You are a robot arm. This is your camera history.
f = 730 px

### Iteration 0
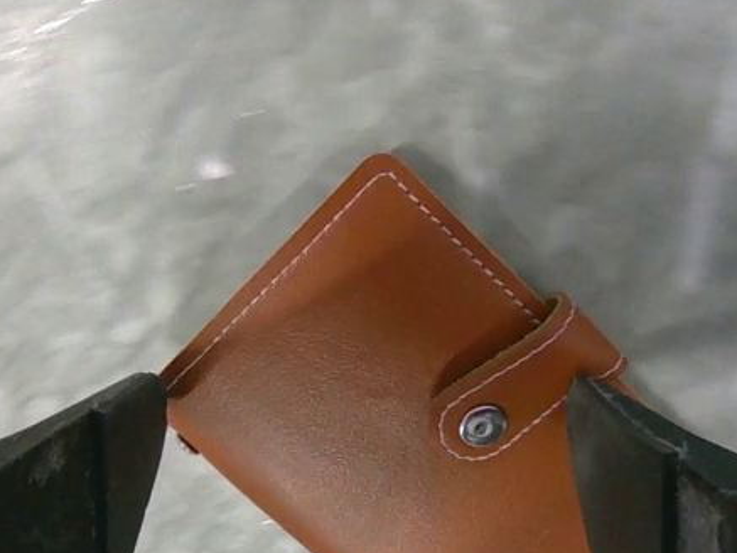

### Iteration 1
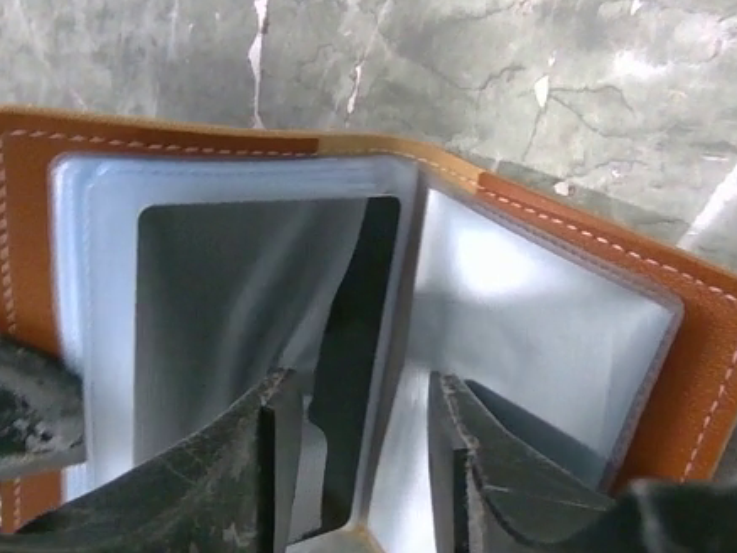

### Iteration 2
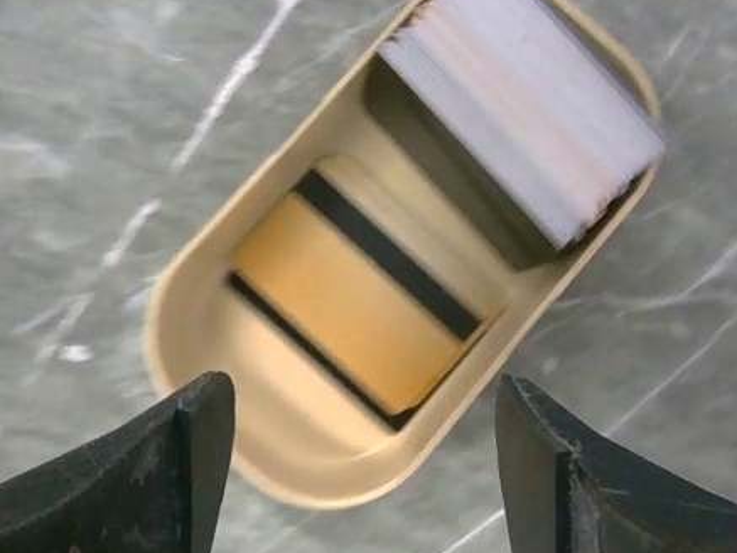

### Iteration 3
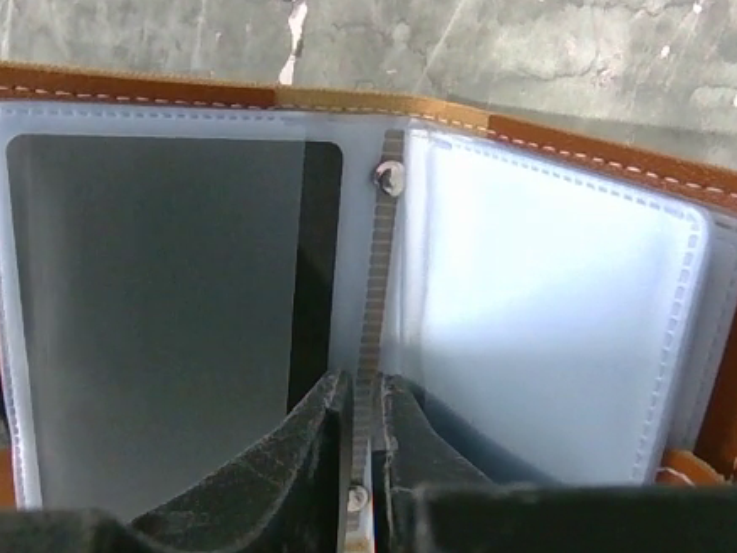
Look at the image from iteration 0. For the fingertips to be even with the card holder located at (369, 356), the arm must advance 0.006 meters.
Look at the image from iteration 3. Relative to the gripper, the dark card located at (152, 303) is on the left.
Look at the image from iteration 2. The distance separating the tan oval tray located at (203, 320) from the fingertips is 0.131 meters.
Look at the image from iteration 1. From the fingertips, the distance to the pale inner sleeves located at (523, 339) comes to 0.037 meters.
